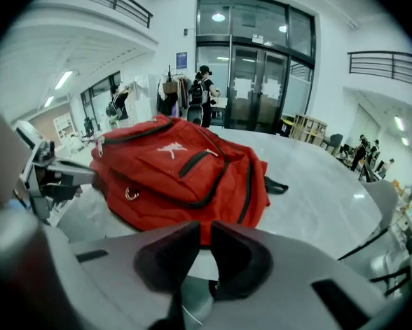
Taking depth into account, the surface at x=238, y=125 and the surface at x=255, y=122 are 0.54 metres apart.
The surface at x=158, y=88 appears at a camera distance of 2.13 metres.
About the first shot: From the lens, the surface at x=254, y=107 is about 2.80 metres away.
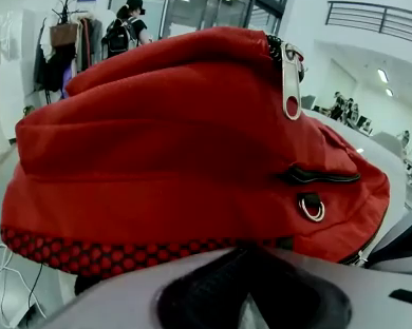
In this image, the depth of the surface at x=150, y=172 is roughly 0.10 metres.
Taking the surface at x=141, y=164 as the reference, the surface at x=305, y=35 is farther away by 2.78 metres.
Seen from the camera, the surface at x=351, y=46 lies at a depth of 2.26 metres.
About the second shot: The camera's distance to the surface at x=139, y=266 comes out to 0.08 metres.
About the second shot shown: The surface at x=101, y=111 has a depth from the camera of 0.09 metres.
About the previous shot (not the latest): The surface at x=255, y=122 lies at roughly 3.06 metres from the camera.
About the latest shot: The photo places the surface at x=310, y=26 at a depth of 2.74 metres.
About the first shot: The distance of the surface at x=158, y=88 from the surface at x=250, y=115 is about 2.67 metres.
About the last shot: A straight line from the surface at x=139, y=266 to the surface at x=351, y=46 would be 4.95 metres long.
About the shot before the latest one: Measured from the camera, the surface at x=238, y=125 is 3.19 metres away.
